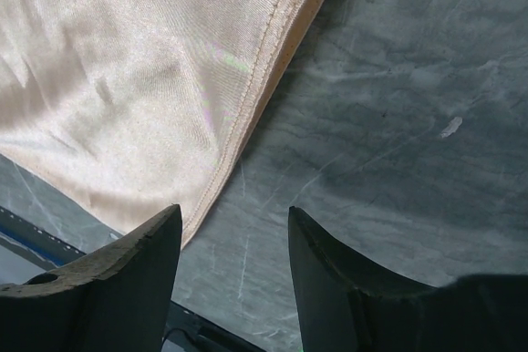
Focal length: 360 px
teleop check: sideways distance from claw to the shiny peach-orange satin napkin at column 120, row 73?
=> left 0.053 m
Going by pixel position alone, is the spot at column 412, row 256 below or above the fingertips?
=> below
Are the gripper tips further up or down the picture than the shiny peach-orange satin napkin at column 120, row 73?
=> down
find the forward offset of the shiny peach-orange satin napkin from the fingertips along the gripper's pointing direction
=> 0.059 m
